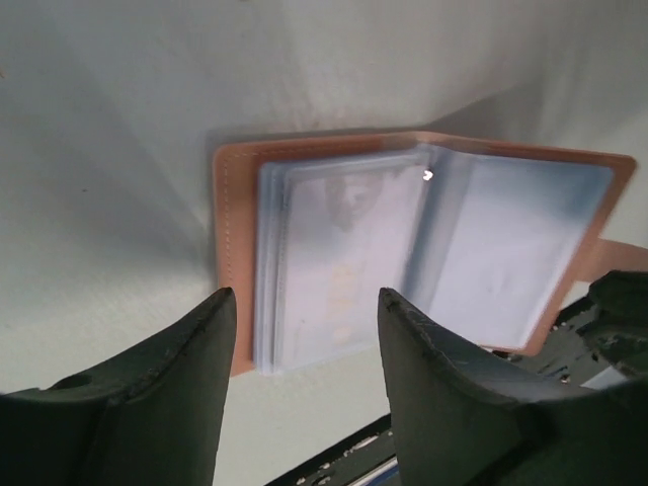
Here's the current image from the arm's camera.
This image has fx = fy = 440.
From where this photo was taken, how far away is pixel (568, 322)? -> 0.310 meters.
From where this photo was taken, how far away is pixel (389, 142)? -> 0.156 meters.
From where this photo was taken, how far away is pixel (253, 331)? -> 0.174 meters.
